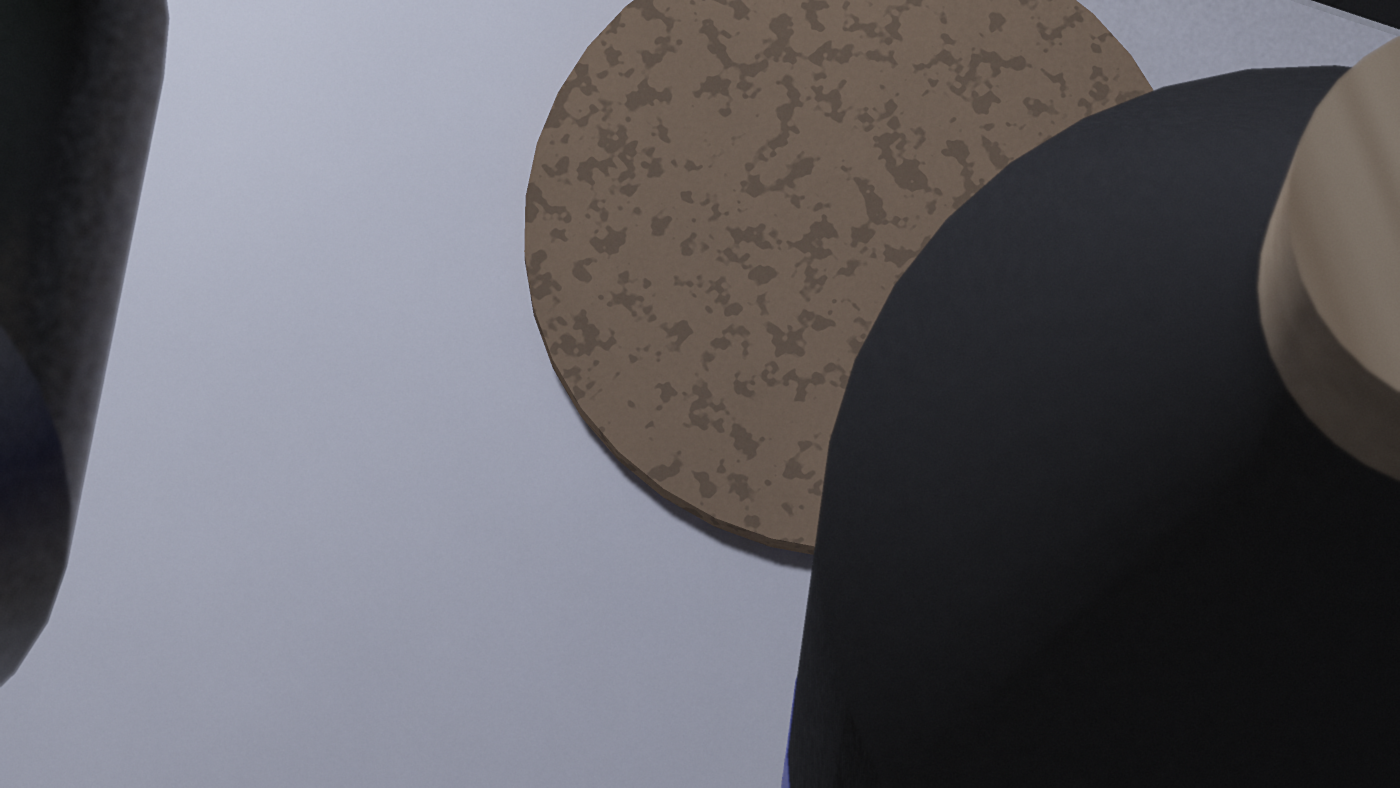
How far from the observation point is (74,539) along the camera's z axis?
25.10 inches

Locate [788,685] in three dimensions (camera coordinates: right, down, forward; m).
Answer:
(0.012, 0.039, 0.633)

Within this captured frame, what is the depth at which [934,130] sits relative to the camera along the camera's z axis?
65.4 centimetres

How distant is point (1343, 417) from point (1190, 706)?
40 mm

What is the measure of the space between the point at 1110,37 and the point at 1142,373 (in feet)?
1.01

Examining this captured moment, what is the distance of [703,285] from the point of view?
0.65 meters

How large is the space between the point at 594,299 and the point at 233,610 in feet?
0.21

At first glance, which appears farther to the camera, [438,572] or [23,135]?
[438,572]

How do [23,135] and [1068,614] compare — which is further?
[1068,614]

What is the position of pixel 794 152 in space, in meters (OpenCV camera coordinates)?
(0.013, -0.034, 0.653)

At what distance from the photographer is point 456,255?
65.2cm

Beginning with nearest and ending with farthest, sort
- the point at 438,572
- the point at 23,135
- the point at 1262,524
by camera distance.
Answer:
the point at 23,135, the point at 1262,524, the point at 438,572

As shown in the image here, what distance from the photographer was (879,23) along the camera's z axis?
0.66m

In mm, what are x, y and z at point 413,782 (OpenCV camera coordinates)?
(-38, 52, 628)

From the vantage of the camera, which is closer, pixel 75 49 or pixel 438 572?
pixel 75 49

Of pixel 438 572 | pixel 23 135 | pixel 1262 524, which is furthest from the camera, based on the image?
pixel 438 572

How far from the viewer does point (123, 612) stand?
63.4cm

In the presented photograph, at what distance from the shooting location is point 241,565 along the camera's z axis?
637mm

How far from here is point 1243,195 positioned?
1.172 ft

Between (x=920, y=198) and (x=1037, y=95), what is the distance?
23 mm

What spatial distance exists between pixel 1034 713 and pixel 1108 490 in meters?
0.02

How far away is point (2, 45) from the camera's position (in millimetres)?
281

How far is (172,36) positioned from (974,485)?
0.31 metres
